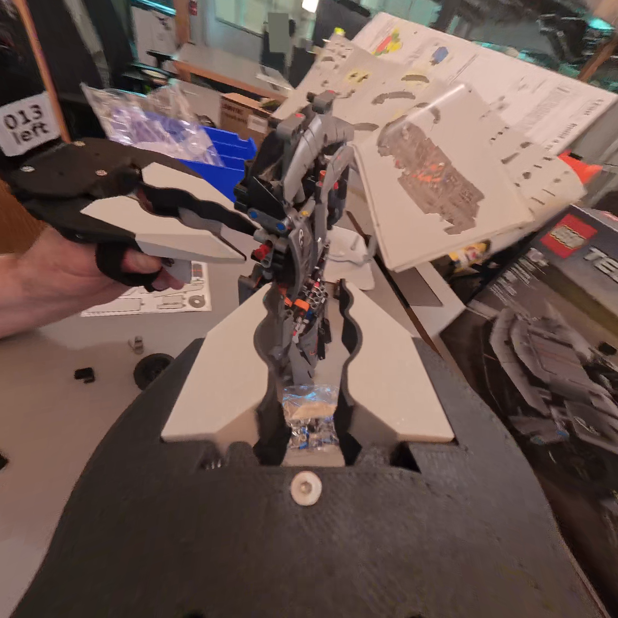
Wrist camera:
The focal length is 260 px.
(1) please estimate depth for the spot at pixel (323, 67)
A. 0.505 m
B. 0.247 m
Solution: A.
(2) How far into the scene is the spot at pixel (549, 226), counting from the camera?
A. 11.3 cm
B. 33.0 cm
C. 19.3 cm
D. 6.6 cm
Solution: B.
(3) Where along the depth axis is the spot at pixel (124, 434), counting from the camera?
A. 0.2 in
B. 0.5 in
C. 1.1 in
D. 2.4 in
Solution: D.
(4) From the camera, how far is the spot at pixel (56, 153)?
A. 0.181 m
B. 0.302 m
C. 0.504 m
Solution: A.
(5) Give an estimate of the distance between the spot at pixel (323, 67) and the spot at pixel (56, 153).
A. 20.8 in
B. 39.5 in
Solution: A.
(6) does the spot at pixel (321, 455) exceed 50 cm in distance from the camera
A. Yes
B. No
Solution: B.
